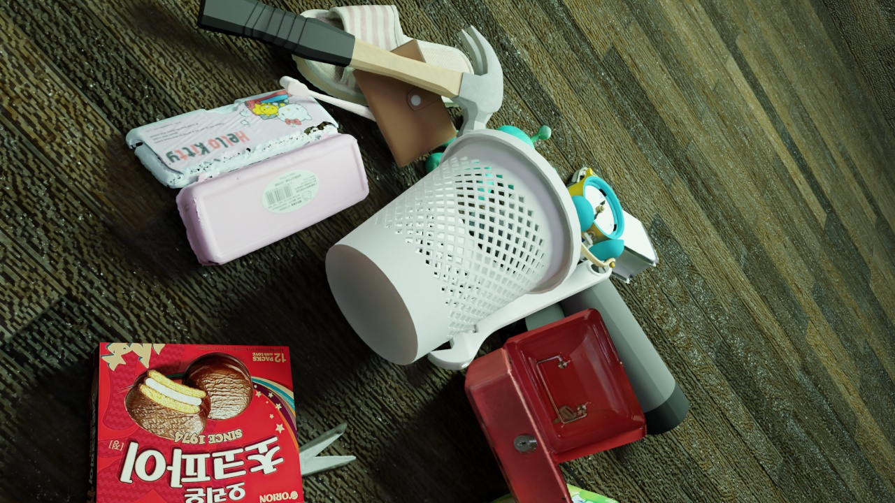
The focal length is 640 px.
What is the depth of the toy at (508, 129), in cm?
82.0
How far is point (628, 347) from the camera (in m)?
0.827
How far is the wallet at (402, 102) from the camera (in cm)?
73.0
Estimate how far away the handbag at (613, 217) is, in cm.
94.1
